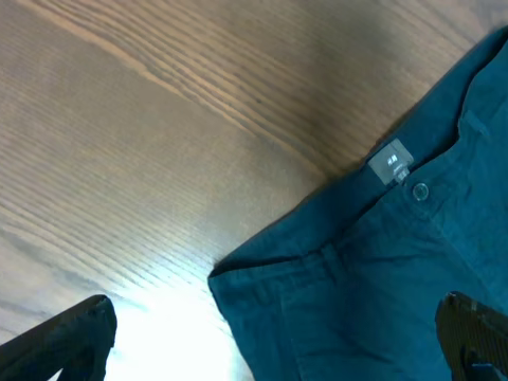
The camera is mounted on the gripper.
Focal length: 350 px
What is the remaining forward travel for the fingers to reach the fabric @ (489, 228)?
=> 0.230 m.
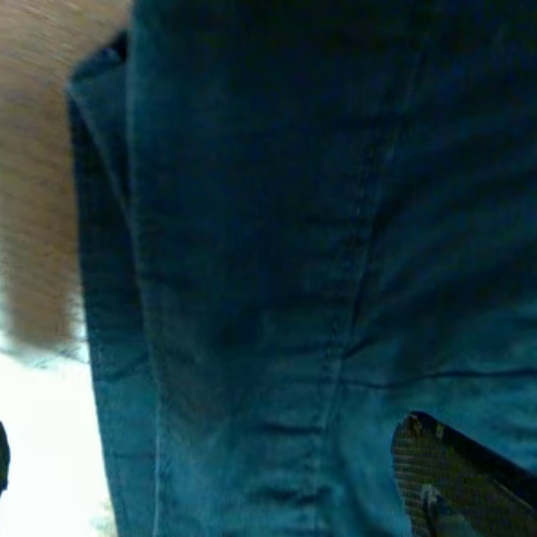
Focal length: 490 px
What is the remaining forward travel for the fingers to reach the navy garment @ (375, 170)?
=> 0.041 m.
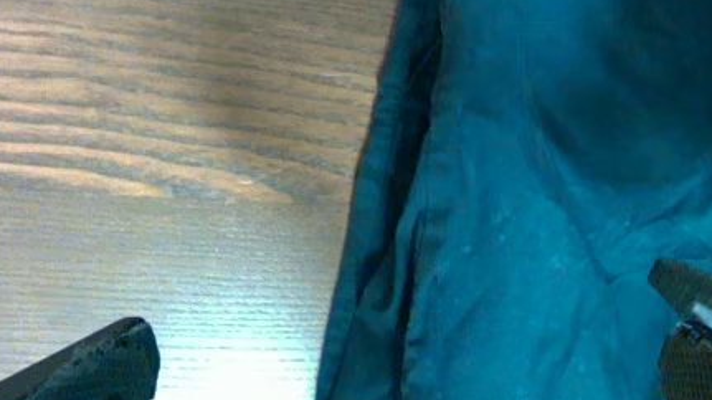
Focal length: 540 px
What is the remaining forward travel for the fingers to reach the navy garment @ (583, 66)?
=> 0.233 m.
